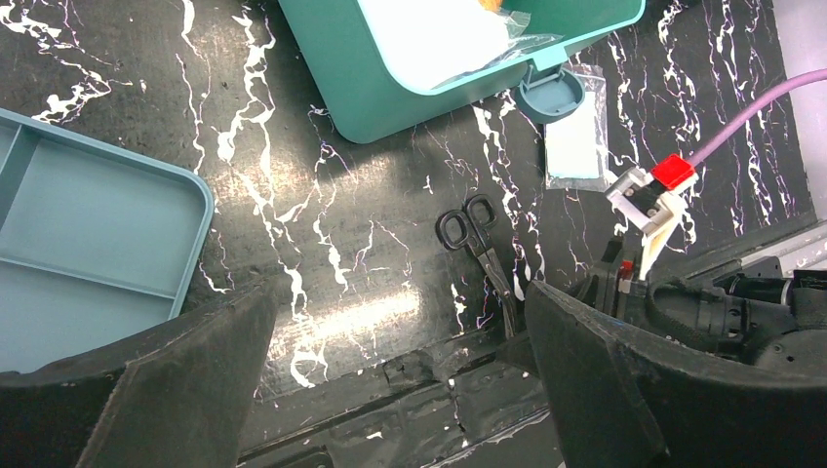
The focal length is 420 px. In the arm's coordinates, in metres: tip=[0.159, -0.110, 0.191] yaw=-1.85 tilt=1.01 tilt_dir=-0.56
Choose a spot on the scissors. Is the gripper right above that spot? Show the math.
Scissors: pixel (475, 219)
Spot straight below the gripper: (305, 278)
Gap right in the image ≈ 0.147 m
Gap up in the image ≈ 0.050 m
Image right, in the arm's axes = (cos(yaw), sin(yaw)) = (cos(-1.85), sin(-1.85)) = (-0.276, -0.961)
Image up, in the arm's axes = (-sin(yaw), cos(yaw)) = (0.961, -0.276)
Move = gap right · image right + gap up · image up = 0.147 · (-0.276, -0.961) + 0.050 · (0.961, -0.276) = (0.007, -0.155) m
Target = tip + move = (0.159, -0.110) + (0.007, -0.155) = (0.166, -0.265) m
Distance to move = √(0.007² + (-0.155)²) = 0.155 m
Lined up (within 0.02 m)? 0.155 ≥ 0.02, so no
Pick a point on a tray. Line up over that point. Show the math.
Tray: pixel (107, 210)
Spot straight below the gripper: (305, 278)
Gap right in the image ≈ -0.126 m
Gap up in the image ≈ 0.044 m
Image right, in the arm's axes = (cos(yaw), sin(yaw)) = (cos(-1.85), sin(-1.85)) = (-0.276, -0.961)
Image up, in the arm's axes = (-sin(yaw), cos(yaw)) = (0.961, -0.276)
Move = gap right · image right + gap up · image up = -0.126 · (-0.276, -0.961) + 0.044 · (0.961, -0.276) = (0.077, 0.109) m
Target = tip + move = (0.159, -0.110) + (0.077, 0.109) = (0.236, -0.001) m
Distance to move = √(0.077² + 0.109²) = 0.133 m
Lined up before the move (within 0.02 m)? 0.133 ≥ 0.02, so no
